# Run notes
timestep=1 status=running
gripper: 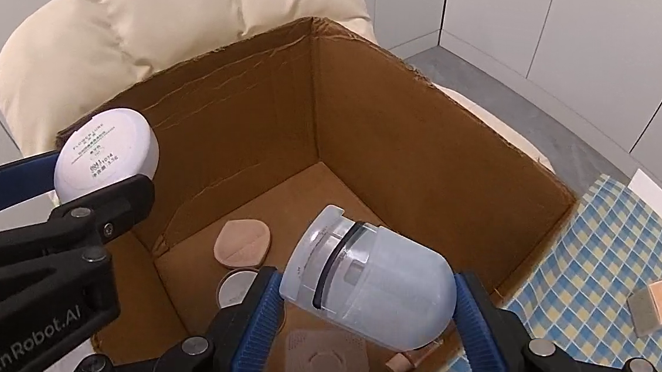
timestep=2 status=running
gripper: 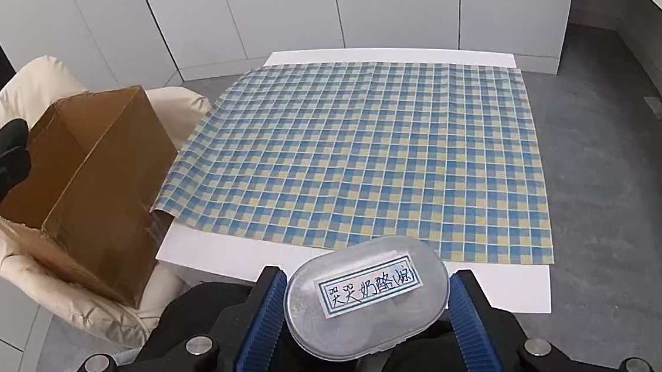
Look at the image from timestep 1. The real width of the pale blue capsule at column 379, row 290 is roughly 3.5cm.
